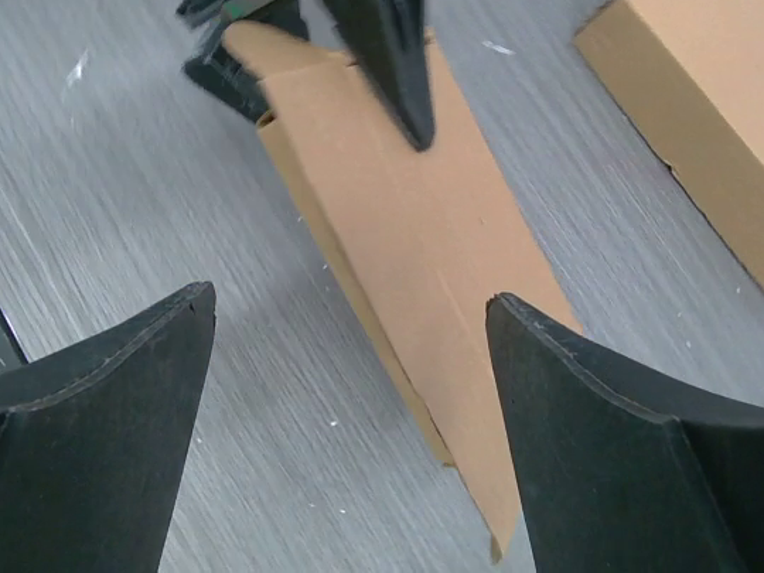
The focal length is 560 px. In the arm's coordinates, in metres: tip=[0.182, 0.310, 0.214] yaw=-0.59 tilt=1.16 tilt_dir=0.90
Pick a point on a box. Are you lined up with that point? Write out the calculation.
Box: pixel (698, 48)
Where the gripper would land if lowered straight down: (295, 351)
Offset right in the picture ≈ 0.261 m
Offset up in the picture ≈ 0.202 m
Picture right, in the arm's axes = (cos(yaw), sin(yaw)) = (cos(-0.59), sin(-0.59)) = (0.831, -0.556)
Picture up, in the arm's axes = (-sin(yaw), cos(yaw)) = (0.556, 0.831)
Move = offset right * picture right + offset up * picture up = 0.261 * (0.831, -0.556) + 0.202 * (0.556, 0.831) = (0.329, 0.023) m
Target = tip + move = (0.182, 0.310) + (0.329, 0.023) = (0.511, 0.333) m
Distance to move = sqrt(0.329^2 + 0.023^2) = 0.330 m
Lined up (within 0.02 m)? 0.330 >= 0.02, so no
